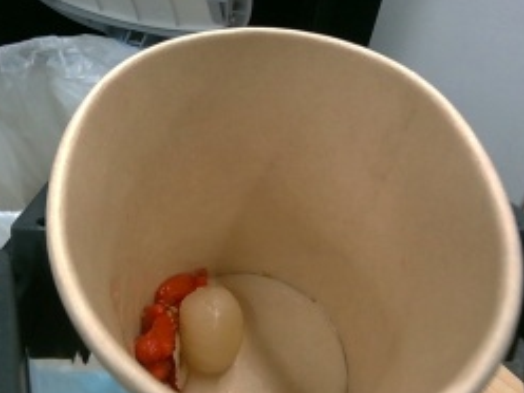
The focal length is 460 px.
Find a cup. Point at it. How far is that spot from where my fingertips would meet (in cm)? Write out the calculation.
Where the fingertips would meet: pixel (248, 172), depth ~ 11.2 cm
Cup: pixel (284, 218), depth ~ 14.4 cm
Forward = object depth - fingertip depth = 14.4 - 11.2 = 3.2 cm
Right of the fingertips ~ 1.4 cm
Down from the fingertips ~ 1.6 cm
Distance = sqrt(forward**2 + right**2 + down**2) = sqrt(3.2**2 + 1.4**2 + 1.6**2) = 3.8 cm
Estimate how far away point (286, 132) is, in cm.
12.1
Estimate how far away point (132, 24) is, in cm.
34.8
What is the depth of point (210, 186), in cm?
13.5
